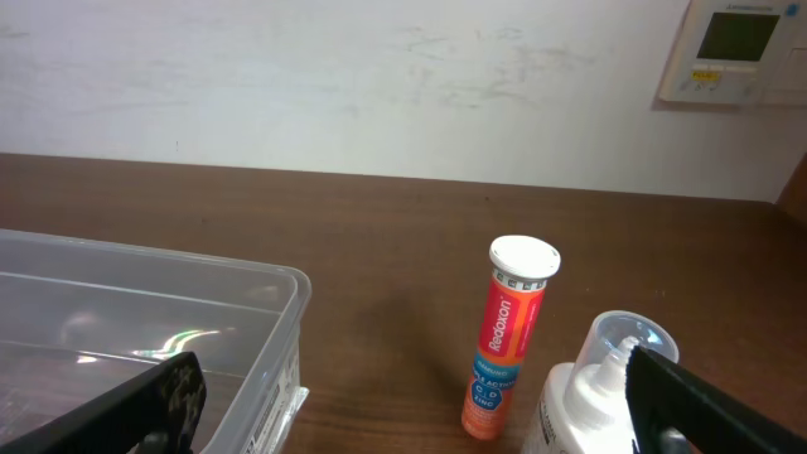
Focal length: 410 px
Which side would I find the orange Redoxon tube near (525, 259) on relative to my fingers, left or right?
=> Right.
Which side would I find the white bottle near (581, 424) on relative to my fingers, left or right?
=> Right.
Given the wrist camera frame, should the end effector be moved up or down to point directly at the white bottle near (581, 424)?
=> Down.
